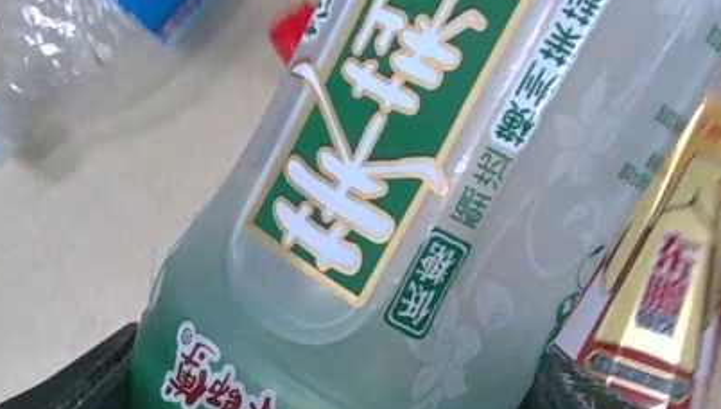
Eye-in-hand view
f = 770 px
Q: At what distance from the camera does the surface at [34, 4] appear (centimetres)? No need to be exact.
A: 27 cm
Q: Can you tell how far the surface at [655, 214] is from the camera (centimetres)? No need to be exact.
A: 26 cm
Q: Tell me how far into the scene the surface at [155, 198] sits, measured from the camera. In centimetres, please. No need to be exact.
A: 31 cm
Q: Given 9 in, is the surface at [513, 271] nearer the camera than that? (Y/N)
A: Y
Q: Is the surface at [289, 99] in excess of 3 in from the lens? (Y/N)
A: Y
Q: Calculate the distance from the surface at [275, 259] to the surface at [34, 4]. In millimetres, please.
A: 207 mm
